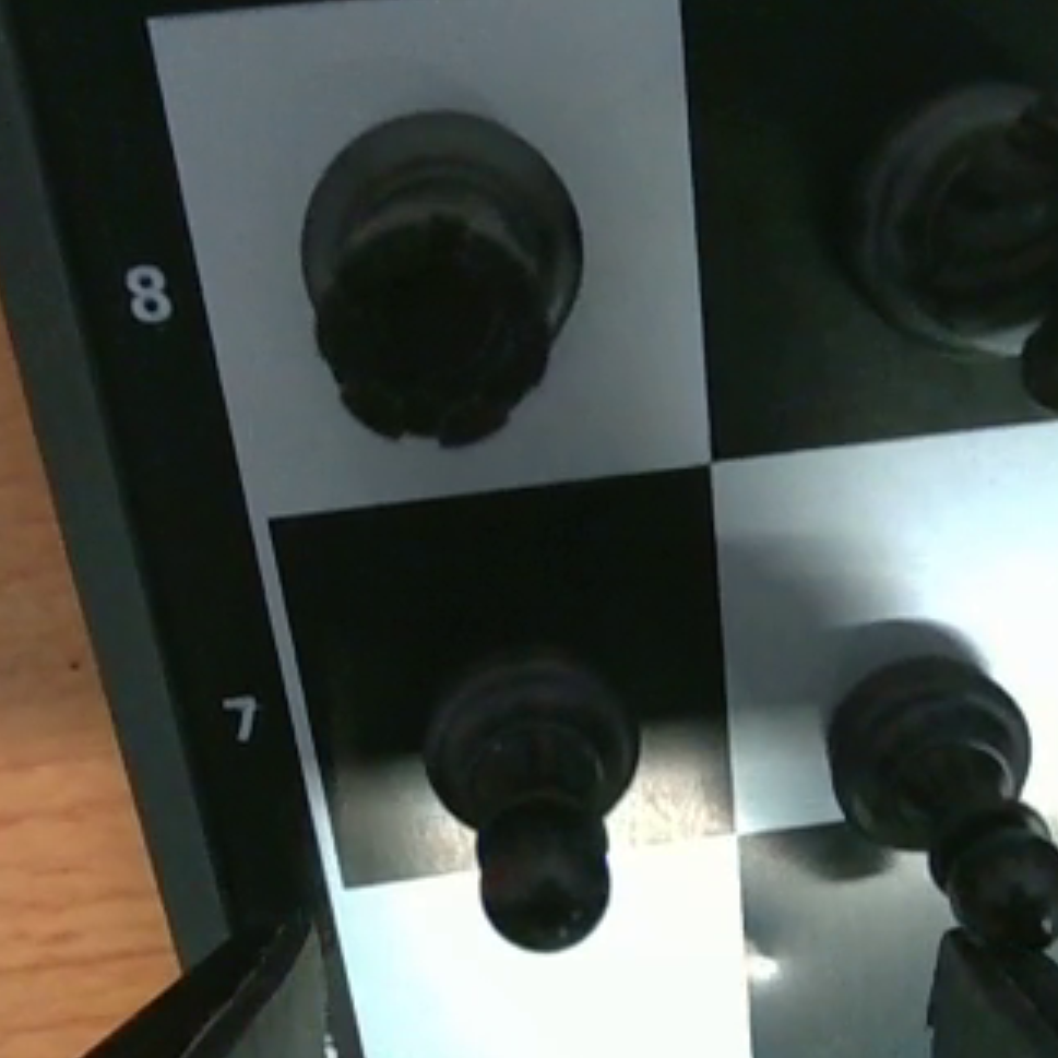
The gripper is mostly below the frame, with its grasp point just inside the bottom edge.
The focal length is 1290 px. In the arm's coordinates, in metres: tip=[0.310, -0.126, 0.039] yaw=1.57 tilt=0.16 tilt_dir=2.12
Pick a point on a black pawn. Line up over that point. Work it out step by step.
Black pawn: at (529, 745)
Going straight down, the gripper lands at: (615, 921)
Offset right in the image ≈ -0.007 m
Offset up in the image ≈ 0.021 m
Image right, in the arm's axes = (cos(yaw), sin(yaw)) = (cos(1.57), sin(1.57)) = (0.001, 1.000)
Image up, in the arm's axes = (-sin(yaw), cos(yaw)) = (-1.000, 0.001)
Move = offset right · image right + offset up · image up = -0.007 · (0.001, 1.000) + 0.021 · (-1.000, 0.001) = (-0.021, -0.007) m
Target = tip + move = (0.310, -0.126) + (-0.021, -0.007) = (0.289, -0.133) m
Length of the move = √((-0.021)² + (-0.007)²) = 0.022 m
Lined up already (within 0.02 m)? 0.022 ≥ 0.02, so no
